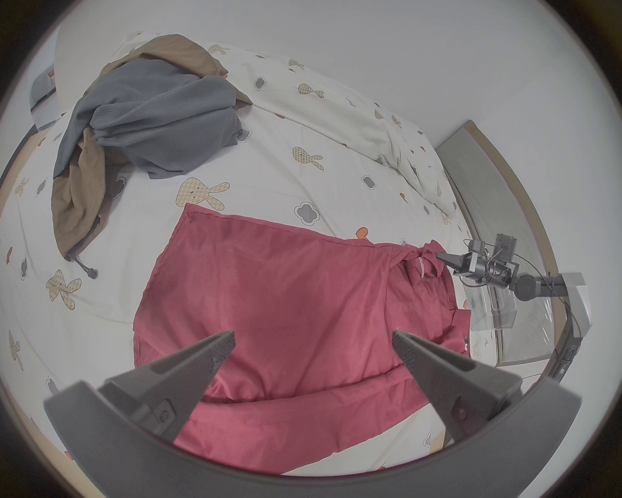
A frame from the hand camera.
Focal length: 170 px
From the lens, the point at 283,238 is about 238 mm away.
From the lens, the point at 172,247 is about 178 mm away.
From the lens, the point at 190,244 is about 186 mm away.
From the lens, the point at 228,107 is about 212 mm away.
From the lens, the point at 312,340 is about 198 mm away.
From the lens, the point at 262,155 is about 299 mm away.
